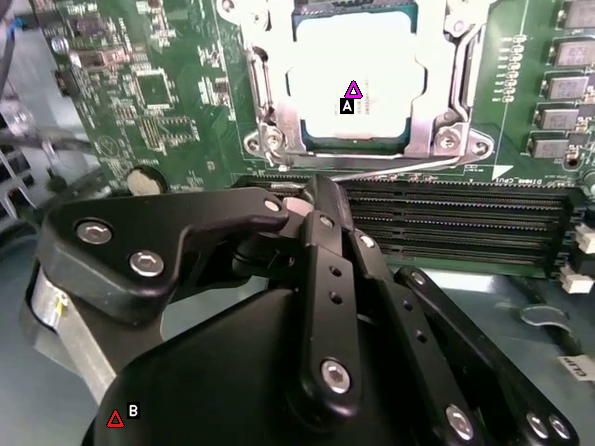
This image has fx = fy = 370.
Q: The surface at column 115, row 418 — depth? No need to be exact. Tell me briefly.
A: The depth is 5 cm.
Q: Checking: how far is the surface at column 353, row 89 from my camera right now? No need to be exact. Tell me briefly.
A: It's roughly 14 cm from the lens.
